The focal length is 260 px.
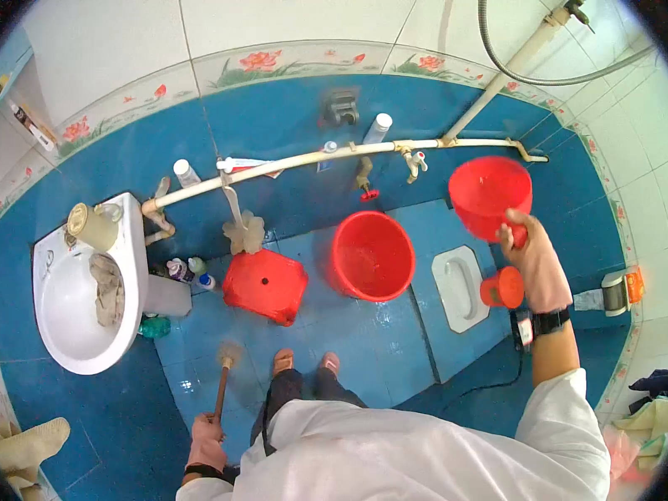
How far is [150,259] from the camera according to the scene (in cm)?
84.6

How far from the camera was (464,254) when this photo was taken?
145.3cm

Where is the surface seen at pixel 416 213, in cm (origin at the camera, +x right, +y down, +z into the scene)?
(47.9, -21.7, 142.6)

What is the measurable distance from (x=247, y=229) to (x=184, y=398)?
3.132ft

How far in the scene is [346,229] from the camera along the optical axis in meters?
0.947

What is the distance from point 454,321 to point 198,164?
145.6 centimetres

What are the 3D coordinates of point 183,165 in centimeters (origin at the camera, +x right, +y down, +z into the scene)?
(-29.6, -17.2, 42.1)

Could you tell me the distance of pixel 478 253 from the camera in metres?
1.437

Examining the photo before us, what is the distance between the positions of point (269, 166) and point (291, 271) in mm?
531

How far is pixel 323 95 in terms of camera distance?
1.435 ft

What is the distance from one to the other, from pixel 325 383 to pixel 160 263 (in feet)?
2.937

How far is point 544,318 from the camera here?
10.80 inches

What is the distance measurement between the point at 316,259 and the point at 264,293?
433mm

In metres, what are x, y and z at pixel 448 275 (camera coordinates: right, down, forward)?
(0.696, 0.146, 1.441)

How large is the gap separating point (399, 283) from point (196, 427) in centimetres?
86.0

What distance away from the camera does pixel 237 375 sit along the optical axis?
1.041m

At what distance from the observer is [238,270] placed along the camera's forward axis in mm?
977

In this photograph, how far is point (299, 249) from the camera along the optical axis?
128.7cm
